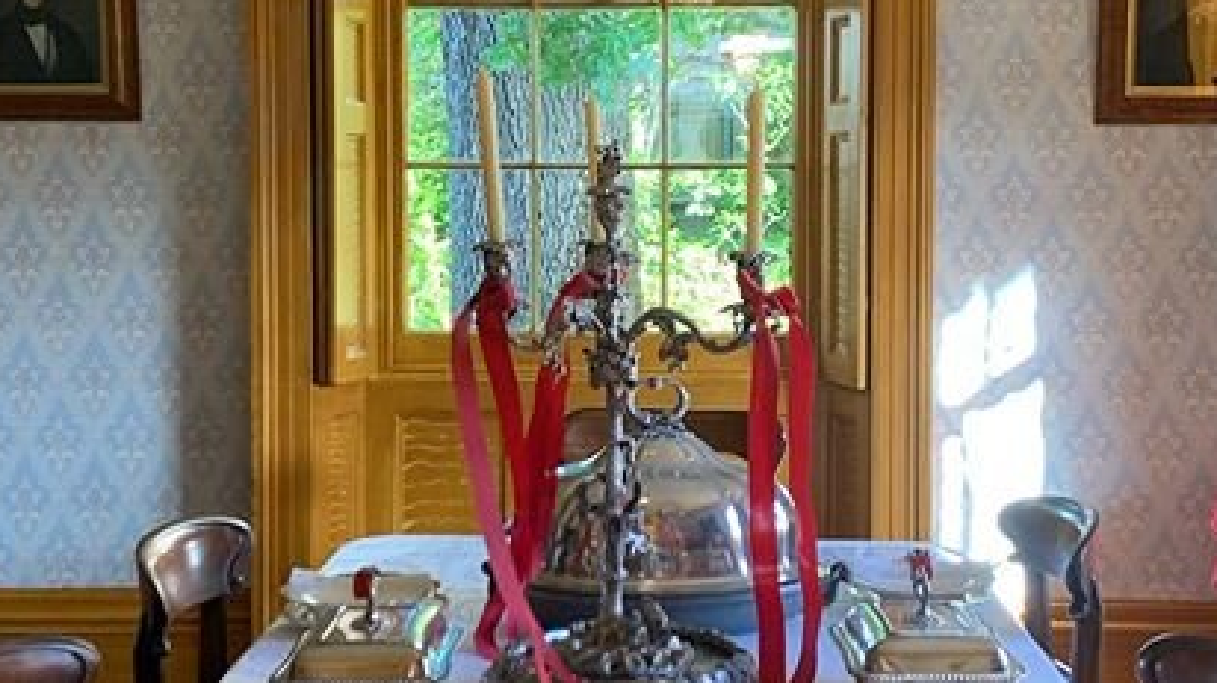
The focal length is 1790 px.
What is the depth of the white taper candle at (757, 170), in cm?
205.5
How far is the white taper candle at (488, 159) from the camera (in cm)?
201.0
